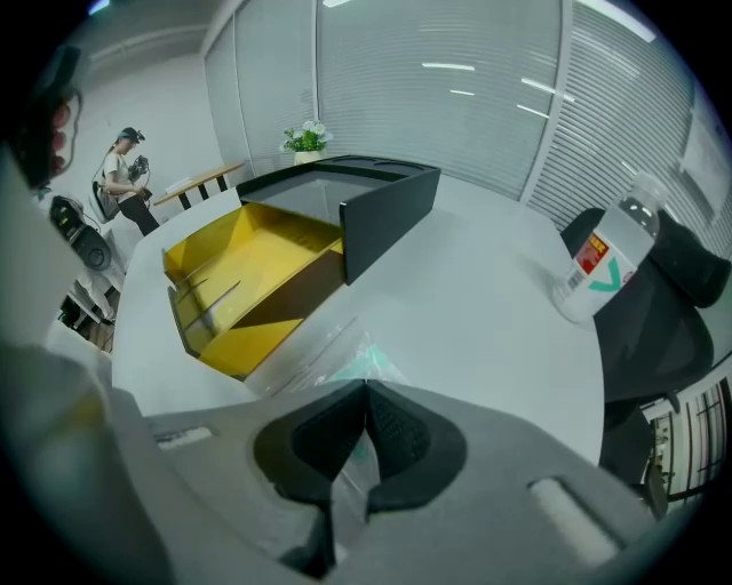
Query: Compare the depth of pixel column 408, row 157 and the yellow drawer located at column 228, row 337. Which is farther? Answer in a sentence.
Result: Checking pixel column 408, row 157 against the yellow drawer located at column 228, row 337, the farther from the camera turns out to be pixel column 408, row 157.
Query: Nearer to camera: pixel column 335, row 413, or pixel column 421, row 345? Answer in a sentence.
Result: Between pixel column 335, row 413 and pixel column 421, row 345, the one more in the foreground is pixel column 335, row 413.
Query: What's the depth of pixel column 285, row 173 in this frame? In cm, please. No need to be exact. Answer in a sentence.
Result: The camera is separated from pixel column 285, row 173 by 23 centimetres.
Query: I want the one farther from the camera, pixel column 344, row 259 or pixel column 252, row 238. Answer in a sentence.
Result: As for pixel column 344, row 259 and pixel column 252, row 238, the farther away is pixel column 252, row 238.
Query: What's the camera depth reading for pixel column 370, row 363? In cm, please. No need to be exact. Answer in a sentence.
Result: The z-distance from the camera to pixel column 370, row 363 is 12 centimetres.
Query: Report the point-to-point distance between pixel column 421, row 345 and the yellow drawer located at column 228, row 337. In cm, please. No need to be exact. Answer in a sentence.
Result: Measured in 3D, the distance from pixel column 421, row 345 to the yellow drawer located at column 228, row 337 is 13 centimetres.
